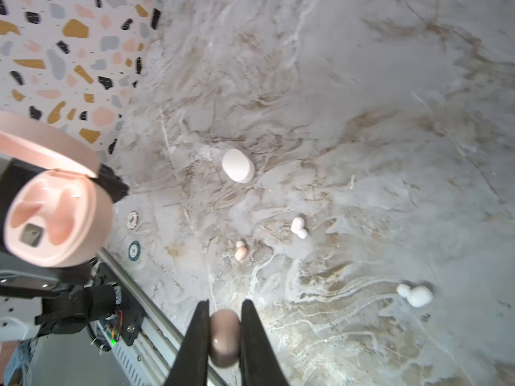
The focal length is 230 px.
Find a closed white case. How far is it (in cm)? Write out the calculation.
Location: (237, 165)
Opposite edges: (228, 176), (247, 156)
Apparent span = sqrt((247 - 228)^2 + (176 - 156)^2) = 28 px
Physical span: about 4.2 cm
Depth = focal length * physical span / apparent span = 230 * 4.2 / 28 = 34.5 cm
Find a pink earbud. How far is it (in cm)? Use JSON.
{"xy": [224, 336], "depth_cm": 8.1}
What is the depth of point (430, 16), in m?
0.275
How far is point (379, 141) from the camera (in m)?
0.278
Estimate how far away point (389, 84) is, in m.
0.285
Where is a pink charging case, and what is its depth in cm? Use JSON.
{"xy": [56, 214], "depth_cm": 10.3}
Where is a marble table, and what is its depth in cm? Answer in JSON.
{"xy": [398, 123], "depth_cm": 27.1}
